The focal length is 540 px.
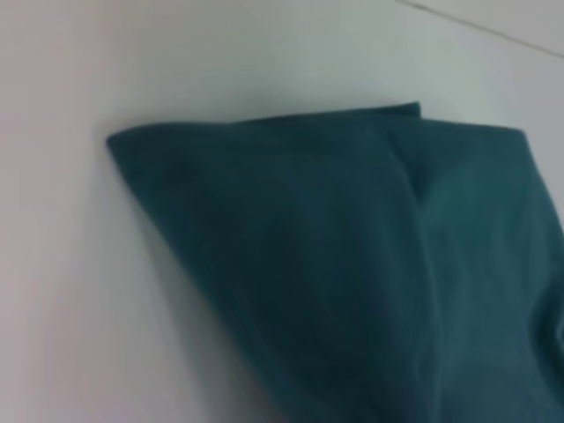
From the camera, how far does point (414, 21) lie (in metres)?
0.43

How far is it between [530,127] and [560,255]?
5.42 inches

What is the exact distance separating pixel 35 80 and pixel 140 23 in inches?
2.65

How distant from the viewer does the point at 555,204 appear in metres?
0.48

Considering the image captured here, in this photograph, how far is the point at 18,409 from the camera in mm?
194

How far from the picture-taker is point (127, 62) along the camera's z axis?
0.26 meters

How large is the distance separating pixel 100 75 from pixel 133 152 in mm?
41

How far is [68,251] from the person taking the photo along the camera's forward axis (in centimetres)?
22.1

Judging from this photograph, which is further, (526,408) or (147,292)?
(526,408)

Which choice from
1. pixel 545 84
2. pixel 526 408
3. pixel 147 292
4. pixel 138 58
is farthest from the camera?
pixel 545 84

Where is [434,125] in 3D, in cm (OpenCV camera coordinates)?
(10.3, -5.8, 35.2)

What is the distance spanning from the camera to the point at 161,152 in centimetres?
25.3

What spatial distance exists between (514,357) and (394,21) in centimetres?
25.9

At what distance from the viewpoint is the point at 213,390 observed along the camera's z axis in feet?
0.78

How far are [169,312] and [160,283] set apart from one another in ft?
0.04

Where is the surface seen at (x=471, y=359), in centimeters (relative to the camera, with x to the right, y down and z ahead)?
(12.0, 8.9, 33.2)

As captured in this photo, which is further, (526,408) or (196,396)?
(526,408)

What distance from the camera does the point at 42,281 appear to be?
21.2 cm

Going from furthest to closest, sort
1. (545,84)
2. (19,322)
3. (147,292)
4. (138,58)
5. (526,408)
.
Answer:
(545,84) → (526,408) → (138,58) → (147,292) → (19,322)

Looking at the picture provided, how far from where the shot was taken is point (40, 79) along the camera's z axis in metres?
0.24

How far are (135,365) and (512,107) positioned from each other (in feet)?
1.34

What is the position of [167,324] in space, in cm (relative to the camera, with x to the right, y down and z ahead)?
(-4.7, 4.8, 23.4)

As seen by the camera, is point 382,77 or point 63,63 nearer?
point 63,63
